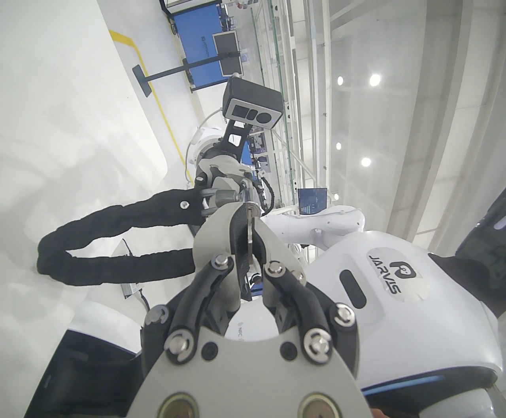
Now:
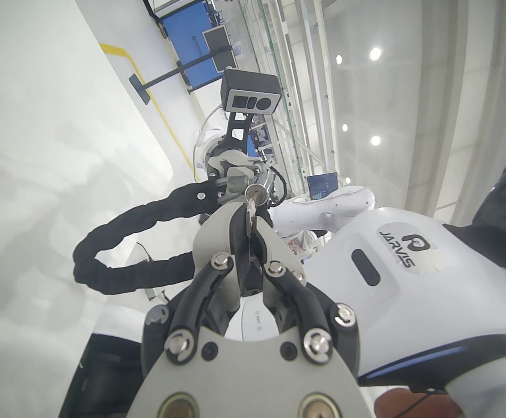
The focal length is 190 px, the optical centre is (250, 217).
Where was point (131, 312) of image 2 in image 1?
[104, 310]
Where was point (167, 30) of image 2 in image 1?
[177, 27]
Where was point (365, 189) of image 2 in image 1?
[357, 211]
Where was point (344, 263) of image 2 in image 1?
[332, 282]
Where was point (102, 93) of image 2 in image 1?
[105, 80]
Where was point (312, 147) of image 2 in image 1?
[306, 161]
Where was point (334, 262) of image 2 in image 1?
[322, 280]
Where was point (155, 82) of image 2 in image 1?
[159, 76]
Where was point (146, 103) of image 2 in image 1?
[147, 95]
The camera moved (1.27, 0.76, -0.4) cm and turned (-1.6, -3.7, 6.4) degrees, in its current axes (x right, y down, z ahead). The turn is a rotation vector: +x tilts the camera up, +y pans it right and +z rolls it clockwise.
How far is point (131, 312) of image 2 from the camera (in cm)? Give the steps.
In image 1: (104, 310)
Lens distortion: too large to triangulate
Depth by eye: about 80.3 cm
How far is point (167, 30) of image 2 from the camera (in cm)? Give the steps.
In image 1: (177, 27)
Lens distortion: too large to triangulate
Depth by eye: about 348.1 cm
